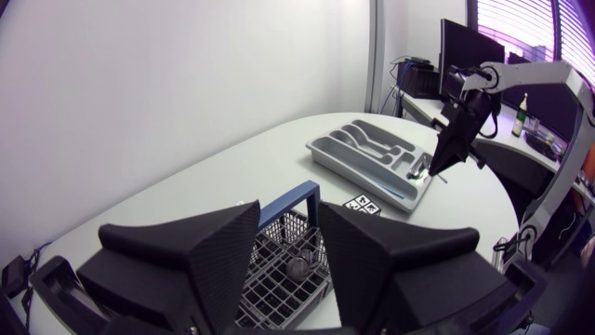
Q1. what is distance of pixel 435,132 to the camera
Options: 442 millimetres | 2386 millimetres | 1360 millimetres | 775 millimetres
A1. 775 millimetres

Q2. Which of these two is further from the camera: pixel 231,52, pixel 244,196?
Options: pixel 244,196 | pixel 231,52
A2. pixel 231,52

Q3. Pixel 341,54 nearer to the lens than pixel 349,171?
Options: Yes | No
A3. No

Q4. From where this photo was taken, how far away is pixel 207,180?
Options: 2776 millimetres | 274 millimetres | 593 millimetres | 1283 millimetres
A4. 593 millimetres

